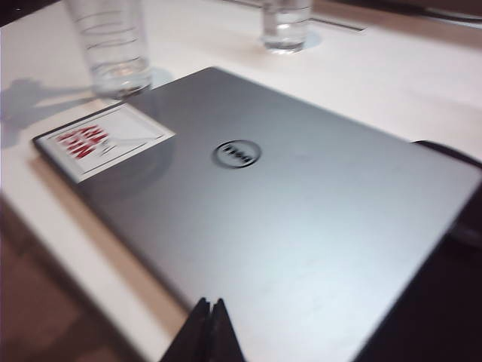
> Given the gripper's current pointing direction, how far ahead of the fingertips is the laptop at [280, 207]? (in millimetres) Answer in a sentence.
In the gripper's forward direction, the gap from the tips to the laptop at [280, 207] measures 134 mm.
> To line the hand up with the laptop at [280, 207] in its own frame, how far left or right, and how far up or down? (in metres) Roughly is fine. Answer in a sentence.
To center the laptop at [280, 207] on the tool axis, the gripper moves 0.03 m to the right and 0.06 m down.
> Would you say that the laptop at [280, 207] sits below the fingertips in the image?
No.
